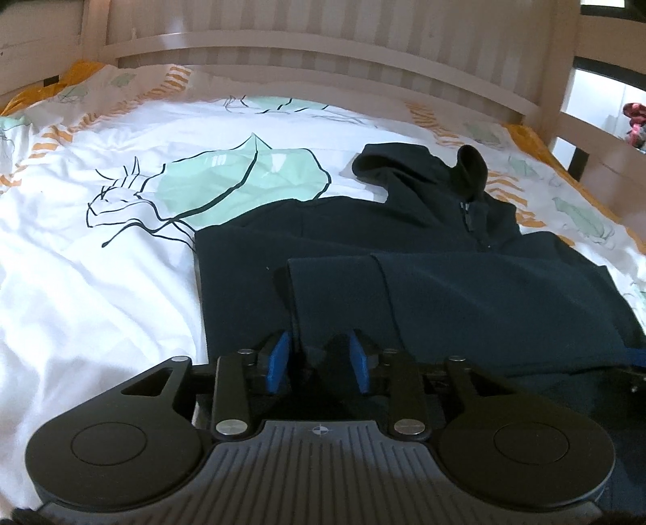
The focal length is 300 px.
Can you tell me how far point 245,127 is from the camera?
0.446 meters

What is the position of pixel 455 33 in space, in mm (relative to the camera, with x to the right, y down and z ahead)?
(501, -872, 759)

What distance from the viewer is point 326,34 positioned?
0.807m

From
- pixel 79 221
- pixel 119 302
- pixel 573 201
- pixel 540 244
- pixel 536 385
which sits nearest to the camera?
pixel 536 385

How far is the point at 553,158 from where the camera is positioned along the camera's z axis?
0.748m

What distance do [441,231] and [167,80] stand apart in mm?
993

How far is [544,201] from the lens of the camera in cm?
45.2

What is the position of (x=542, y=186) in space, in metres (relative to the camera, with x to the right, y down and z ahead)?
(0.490, -0.184, 0.509)

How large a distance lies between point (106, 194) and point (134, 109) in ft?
1.509

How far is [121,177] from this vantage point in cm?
30.1

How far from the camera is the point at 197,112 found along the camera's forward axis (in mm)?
553

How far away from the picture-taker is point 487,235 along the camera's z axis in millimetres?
276

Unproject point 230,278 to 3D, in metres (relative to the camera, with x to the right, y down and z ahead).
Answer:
(-0.051, 0.005, 0.166)

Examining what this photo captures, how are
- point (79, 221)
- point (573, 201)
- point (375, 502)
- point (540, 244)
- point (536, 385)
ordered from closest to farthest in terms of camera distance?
point (375, 502)
point (536, 385)
point (79, 221)
point (540, 244)
point (573, 201)

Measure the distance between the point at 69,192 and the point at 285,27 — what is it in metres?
0.945

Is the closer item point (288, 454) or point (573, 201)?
point (288, 454)

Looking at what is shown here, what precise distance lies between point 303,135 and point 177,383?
1.487 ft

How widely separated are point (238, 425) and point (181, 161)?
14.72 inches

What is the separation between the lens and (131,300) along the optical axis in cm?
15.8

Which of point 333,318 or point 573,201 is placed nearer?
point 333,318

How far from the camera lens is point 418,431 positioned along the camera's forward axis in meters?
0.058

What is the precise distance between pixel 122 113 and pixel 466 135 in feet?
3.058

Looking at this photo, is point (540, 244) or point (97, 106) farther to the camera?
point (97, 106)
